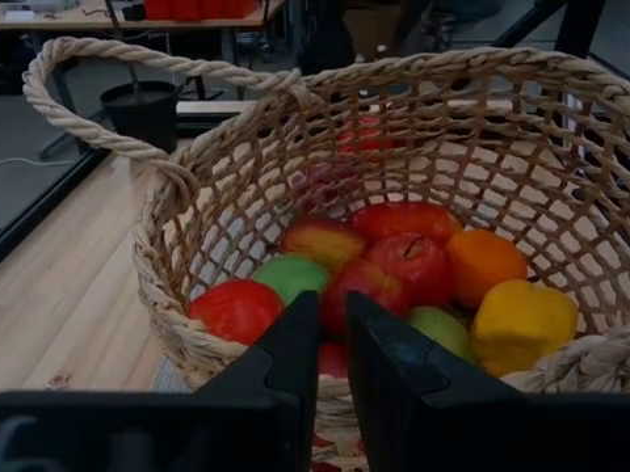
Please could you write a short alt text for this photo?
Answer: A robot gripper in front of a woven basket of colourful produce.
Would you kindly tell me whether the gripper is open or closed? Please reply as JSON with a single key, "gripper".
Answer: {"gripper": "open"}
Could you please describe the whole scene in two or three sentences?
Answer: A woven basket with a rope-like handle stands on a light wooden surface, holding what look like fruits and vegetables in red, green, orange and yellow. Two dark gripper fingers reach in from the bottom of the view. Behind the basket is a dim room with a grey floor, a black pot and a table with something bright red on it.
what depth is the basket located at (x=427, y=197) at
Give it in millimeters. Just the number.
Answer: 390
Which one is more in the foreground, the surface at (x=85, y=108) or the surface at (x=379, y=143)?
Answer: surface at (x=379, y=143)
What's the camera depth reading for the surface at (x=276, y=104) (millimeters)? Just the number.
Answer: 291
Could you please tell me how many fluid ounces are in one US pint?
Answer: 16 US fluid ounces
